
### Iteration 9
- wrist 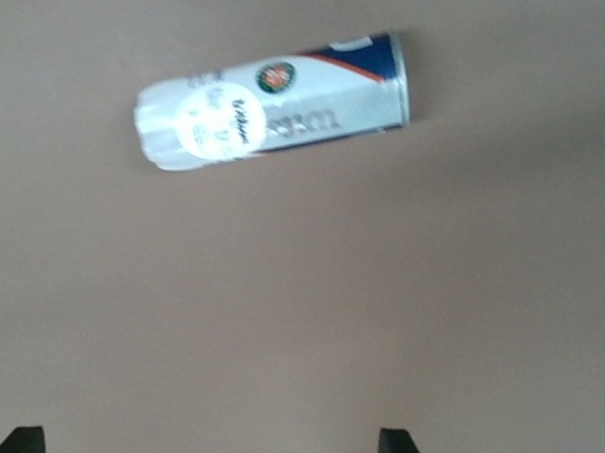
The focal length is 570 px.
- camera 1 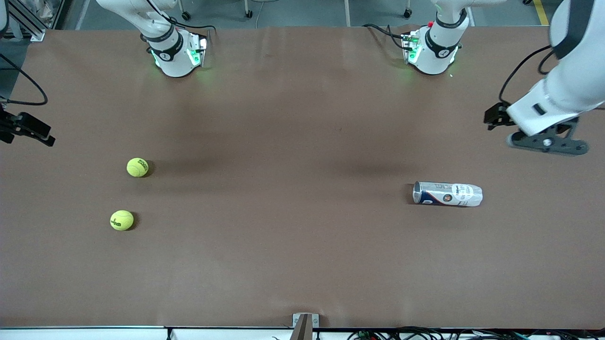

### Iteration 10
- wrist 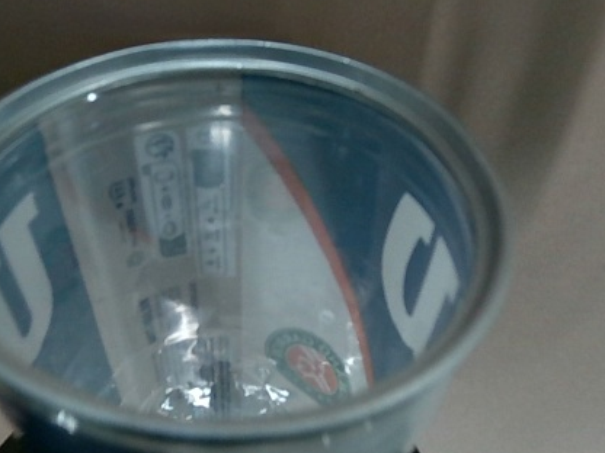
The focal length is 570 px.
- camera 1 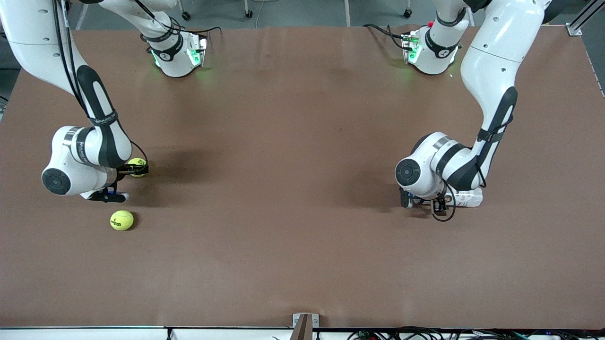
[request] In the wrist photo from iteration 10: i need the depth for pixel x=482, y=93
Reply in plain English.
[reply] That's 117 mm.
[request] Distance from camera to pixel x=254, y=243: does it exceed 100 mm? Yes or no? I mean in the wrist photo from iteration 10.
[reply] Yes.
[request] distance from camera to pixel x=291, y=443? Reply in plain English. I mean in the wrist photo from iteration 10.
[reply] Roughly 105 mm from the viewpoint.
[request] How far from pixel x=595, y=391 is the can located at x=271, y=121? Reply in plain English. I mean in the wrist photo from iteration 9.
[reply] Estimated: 422 mm.
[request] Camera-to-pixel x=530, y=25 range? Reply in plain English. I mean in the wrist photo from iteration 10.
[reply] I'd estimate 108 mm.
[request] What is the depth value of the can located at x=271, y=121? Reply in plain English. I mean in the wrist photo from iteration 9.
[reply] Maybe 432 mm.
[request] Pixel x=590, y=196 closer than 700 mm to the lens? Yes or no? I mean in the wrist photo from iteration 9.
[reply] Yes.
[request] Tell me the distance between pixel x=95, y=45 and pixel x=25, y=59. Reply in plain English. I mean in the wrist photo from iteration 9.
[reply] About 69 mm.
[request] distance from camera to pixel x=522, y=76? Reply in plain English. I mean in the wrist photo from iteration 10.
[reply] It's 116 mm away.
